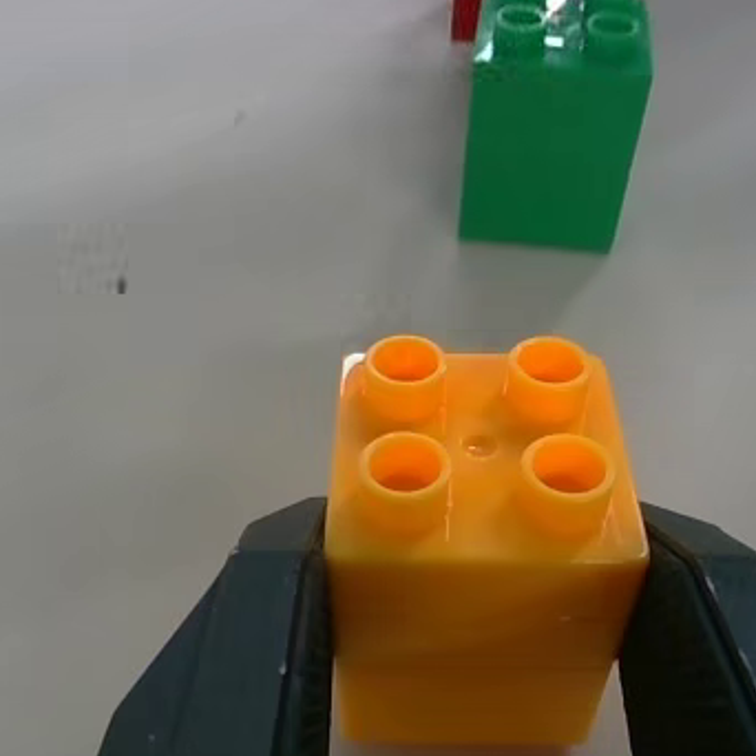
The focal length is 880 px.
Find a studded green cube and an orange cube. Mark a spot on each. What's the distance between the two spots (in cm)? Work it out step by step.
Studded green cube: pixel (560, 74), depth ≈ 15.9 cm
Orange cube: pixel (483, 542), depth ≈ 8.3 cm
Gap across the image ≈ 8.3 cm
Depth gap = 15.9 - 8.3 = 7.6 cm
Total distance = √(gap across the image² + depth gap²) = √(8.3² + 7.6²) = 11.3 cm
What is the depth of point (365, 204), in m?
0.193
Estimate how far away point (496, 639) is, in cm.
9.2
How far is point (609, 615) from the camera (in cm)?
8.8
